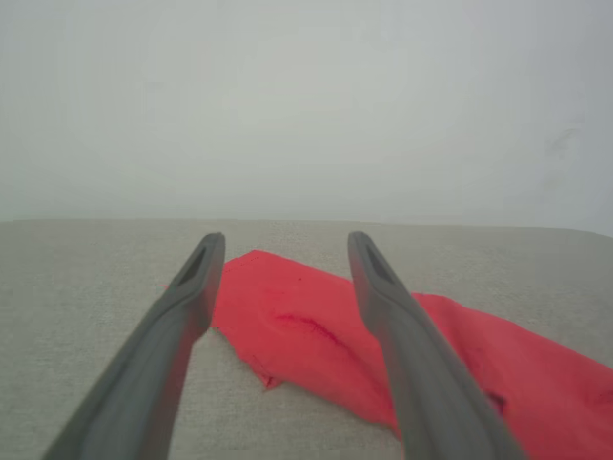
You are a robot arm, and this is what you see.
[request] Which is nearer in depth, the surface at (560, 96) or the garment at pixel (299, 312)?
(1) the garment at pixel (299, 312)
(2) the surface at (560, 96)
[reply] (1)
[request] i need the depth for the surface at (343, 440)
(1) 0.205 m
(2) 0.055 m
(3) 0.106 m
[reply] (1)
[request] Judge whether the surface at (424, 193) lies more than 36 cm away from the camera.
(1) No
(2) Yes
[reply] (2)
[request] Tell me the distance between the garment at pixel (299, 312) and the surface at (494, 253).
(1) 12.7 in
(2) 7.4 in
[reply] (1)
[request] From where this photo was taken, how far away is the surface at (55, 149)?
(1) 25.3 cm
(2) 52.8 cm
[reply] (2)
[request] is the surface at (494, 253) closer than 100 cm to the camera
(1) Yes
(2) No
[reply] (1)
